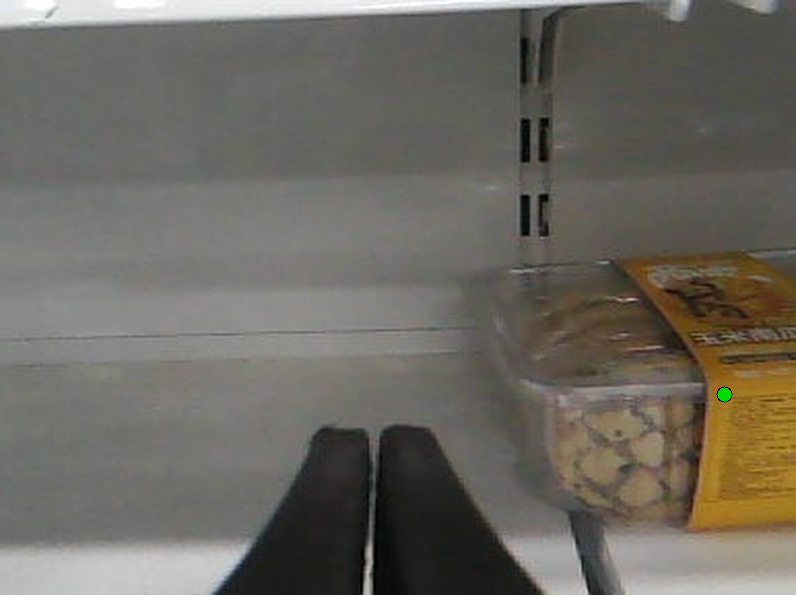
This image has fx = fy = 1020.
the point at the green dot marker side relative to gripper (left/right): Right.
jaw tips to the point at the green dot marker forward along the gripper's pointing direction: 28.1 centimetres.
